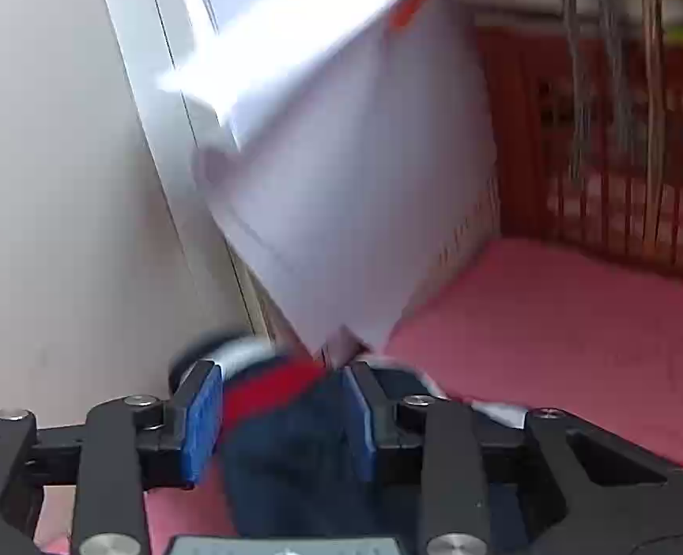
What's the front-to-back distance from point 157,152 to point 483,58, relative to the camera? 11.3 cm
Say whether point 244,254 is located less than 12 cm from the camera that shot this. no
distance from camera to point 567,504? 6.9 cm
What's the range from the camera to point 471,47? 32.9 cm
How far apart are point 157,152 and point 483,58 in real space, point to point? 21.2 cm
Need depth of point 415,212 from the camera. 32.8 cm
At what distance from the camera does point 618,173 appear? 31.2 cm
